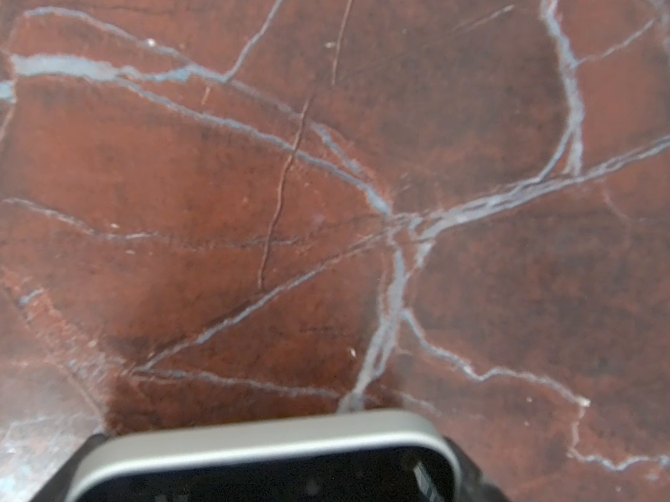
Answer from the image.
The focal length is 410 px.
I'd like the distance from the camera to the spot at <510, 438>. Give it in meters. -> 0.122
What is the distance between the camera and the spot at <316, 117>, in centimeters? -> 9.5
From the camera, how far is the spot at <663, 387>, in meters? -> 0.132
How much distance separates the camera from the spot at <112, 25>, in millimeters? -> 79
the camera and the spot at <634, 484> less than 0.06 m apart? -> no
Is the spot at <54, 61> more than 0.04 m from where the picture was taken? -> yes
